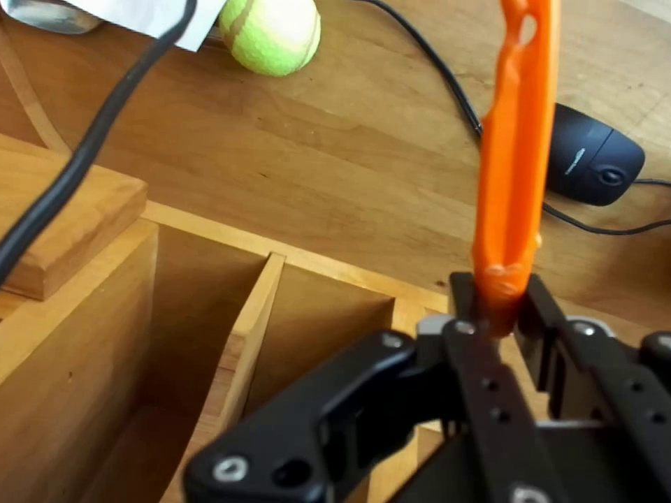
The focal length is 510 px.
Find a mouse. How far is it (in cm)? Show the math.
Location: (593, 156)
Endpoints: (573, 200), (604, 124)
Size in pixels = √((604 - 573)² + (200 - 124)²) = 82 px
Physical size ≈ 6.0 cm
Depth = focal length × physical size / size in pixels = 510 × 6.0 / 82 = 37.3 cm
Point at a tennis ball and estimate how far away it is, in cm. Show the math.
Location: (271, 35)
Endpoints: (224, 38), (320, 38)
Size in pixels = 320 - 224 = 96 px
Physical size ≈ 6.0 cm
Depth = focal length × physical size / size in pixels = 510 × 6.0 / 96 = 31.9 cm
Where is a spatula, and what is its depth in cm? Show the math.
Location: (514, 175)
Endpoints: (481, 163), (546, 170)
Size in pixels = √((546 - 481)² + (170 - 163)²) = 65 px
Physical size ≈ 1.7 cm
Depth = focal length × physical size / size in pixels = 510 × 1.7 / 65 = 13.3 cm
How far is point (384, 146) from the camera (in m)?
0.409
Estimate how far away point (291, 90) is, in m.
0.390
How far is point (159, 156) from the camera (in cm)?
42.6
